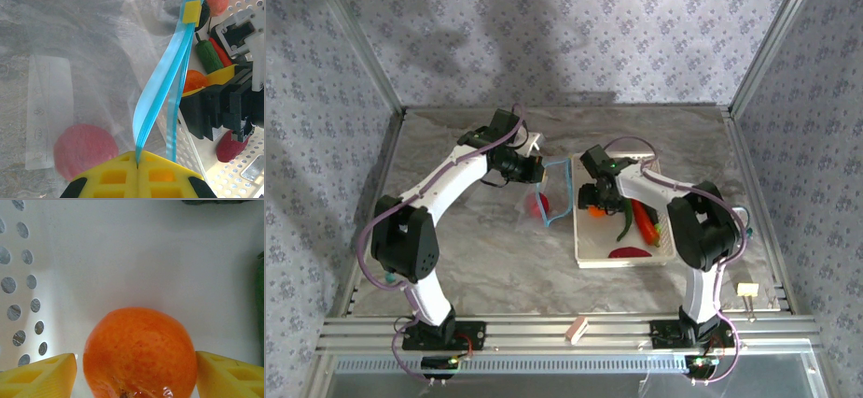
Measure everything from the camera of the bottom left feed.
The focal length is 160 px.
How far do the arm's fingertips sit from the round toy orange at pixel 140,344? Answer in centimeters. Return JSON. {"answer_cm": 2.6}
